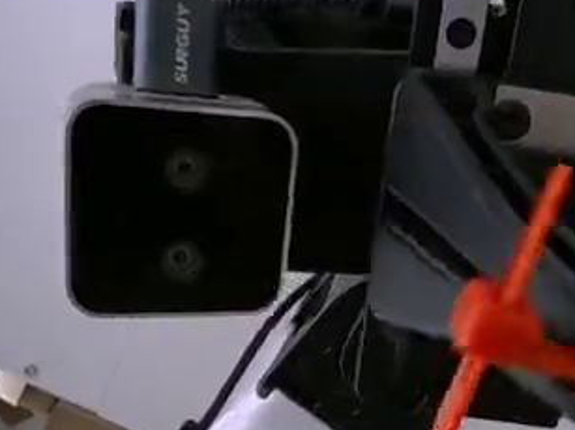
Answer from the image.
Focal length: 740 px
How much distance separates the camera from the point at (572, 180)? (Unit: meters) 0.121m
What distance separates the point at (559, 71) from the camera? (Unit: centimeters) 13.8cm
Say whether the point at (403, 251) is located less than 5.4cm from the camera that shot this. No
